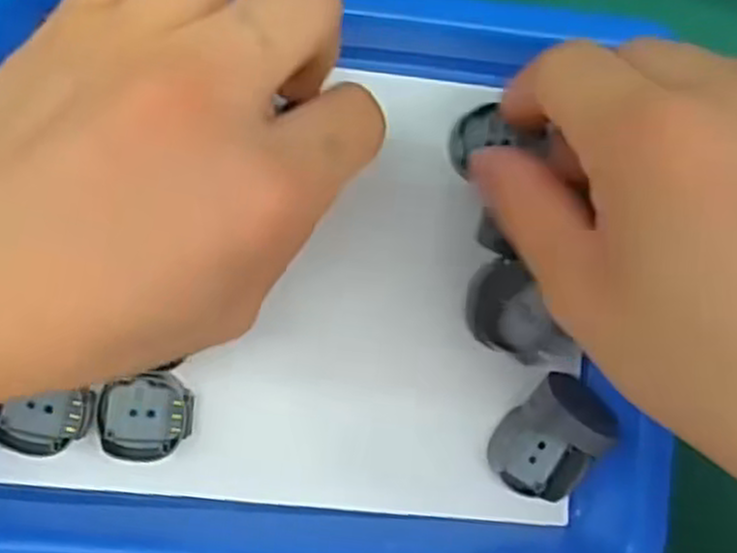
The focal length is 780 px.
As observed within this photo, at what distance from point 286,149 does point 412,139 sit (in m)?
0.096

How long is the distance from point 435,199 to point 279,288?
0.189 feet

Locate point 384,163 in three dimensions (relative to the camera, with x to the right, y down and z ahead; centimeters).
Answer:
(0.5, -3.6, 24.8)

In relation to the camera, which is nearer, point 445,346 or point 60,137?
point 60,137

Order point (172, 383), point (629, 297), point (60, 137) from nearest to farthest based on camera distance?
1. point (60, 137)
2. point (629, 297)
3. point (172, 383)

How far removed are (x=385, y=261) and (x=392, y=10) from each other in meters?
0.079

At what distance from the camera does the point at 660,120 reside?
16.1cm

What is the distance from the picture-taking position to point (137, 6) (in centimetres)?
15.7

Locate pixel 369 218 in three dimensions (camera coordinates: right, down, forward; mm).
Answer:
(0, -19, 250)

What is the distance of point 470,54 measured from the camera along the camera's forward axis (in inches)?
9.54

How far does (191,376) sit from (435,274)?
0.084 m

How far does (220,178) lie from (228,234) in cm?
1.2

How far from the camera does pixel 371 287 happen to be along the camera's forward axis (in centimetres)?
25.3

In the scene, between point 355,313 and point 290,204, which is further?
point 355,313

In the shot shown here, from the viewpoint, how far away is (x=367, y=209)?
250 millimetres

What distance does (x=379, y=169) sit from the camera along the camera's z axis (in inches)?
9.76

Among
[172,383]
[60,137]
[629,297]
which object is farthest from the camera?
[172,383]

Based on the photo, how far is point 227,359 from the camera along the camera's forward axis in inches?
9.60

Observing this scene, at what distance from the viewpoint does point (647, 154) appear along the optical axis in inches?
6.38

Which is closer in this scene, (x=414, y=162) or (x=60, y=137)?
(x=60, y=137)

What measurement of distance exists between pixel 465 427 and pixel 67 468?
0.123 m

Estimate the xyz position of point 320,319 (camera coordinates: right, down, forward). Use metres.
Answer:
(-0.016, 0.013, 0.251)

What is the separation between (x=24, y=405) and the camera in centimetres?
22.5
